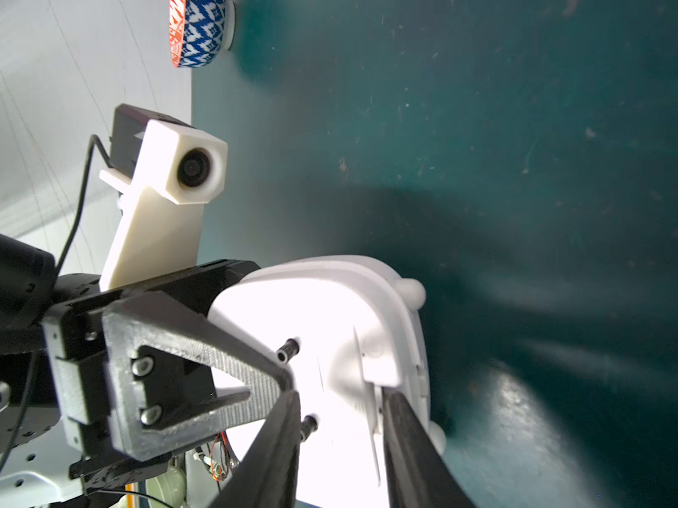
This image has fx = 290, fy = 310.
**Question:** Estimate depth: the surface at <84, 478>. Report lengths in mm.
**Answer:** 281 millimeters.

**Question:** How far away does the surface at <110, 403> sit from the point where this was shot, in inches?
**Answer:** 5.0 inches.

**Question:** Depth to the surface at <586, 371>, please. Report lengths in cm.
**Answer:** 8.9 centimeters.

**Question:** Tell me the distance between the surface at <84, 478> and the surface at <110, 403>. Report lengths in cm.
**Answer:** 26.1 centimeters.

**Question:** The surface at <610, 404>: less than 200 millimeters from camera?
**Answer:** Yes.

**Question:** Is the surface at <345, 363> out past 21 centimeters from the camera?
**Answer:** No.

